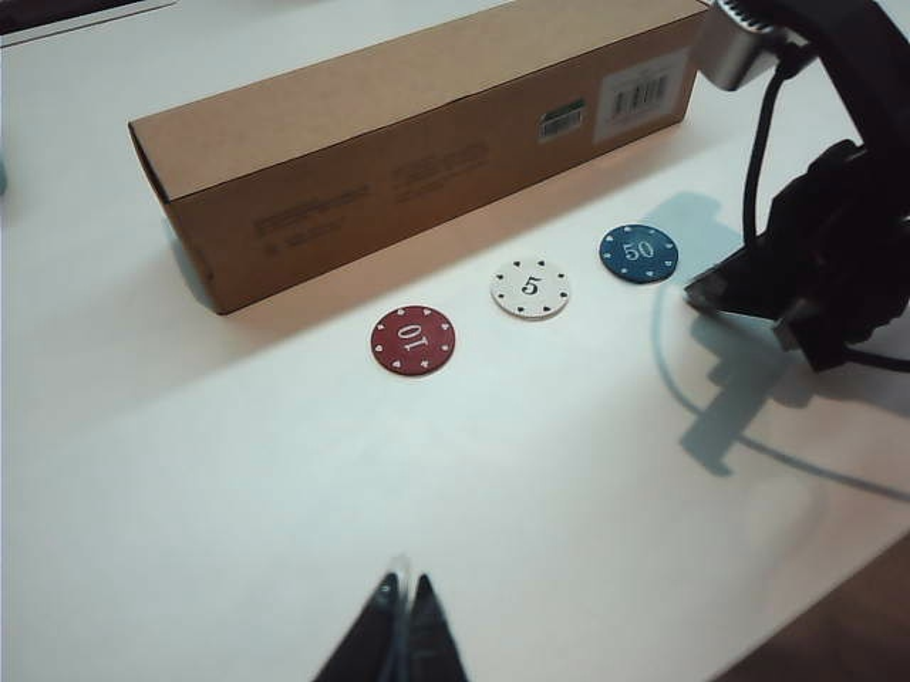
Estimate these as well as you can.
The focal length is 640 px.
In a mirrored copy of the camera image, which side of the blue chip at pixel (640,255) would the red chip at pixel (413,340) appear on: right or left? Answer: Right
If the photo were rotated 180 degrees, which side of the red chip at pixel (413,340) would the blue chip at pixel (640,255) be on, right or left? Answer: Left
